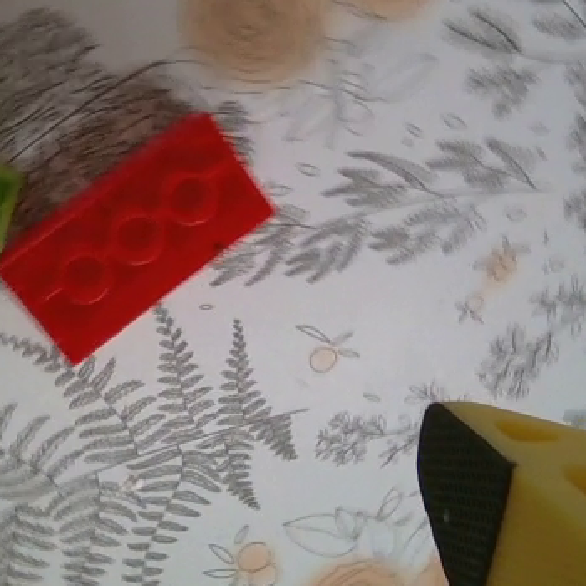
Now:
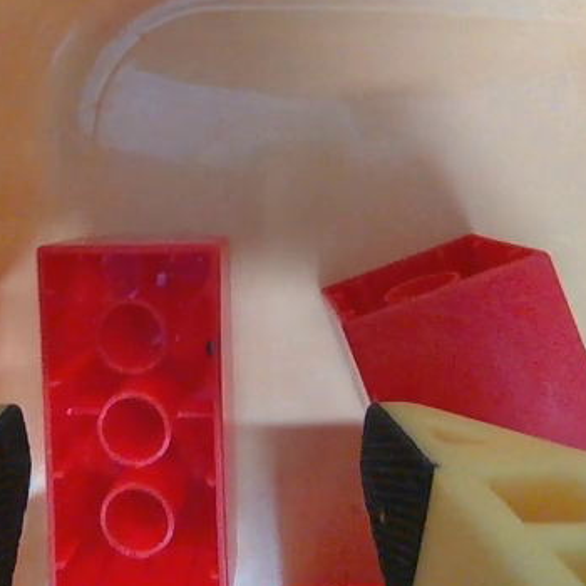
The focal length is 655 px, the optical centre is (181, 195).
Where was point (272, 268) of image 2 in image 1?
out of view
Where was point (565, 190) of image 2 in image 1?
out of view
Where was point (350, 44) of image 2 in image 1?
out of view
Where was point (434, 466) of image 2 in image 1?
on the gripper
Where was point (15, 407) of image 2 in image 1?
on the gripper
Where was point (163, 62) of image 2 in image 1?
out of view
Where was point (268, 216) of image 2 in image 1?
out of view
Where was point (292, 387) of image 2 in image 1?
out of view
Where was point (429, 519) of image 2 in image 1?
on the gripper
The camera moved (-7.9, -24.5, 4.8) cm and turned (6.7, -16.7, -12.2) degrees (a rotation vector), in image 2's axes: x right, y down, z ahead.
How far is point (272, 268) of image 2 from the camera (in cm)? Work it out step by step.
Same point in image 1: out of view, so can't triangulate
Estimated depth ≈ 12.8 cm
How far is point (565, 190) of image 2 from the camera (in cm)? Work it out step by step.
Same point in image 1: out of view, so can't triangulate
Estimated depth ≈ 12.0 cm
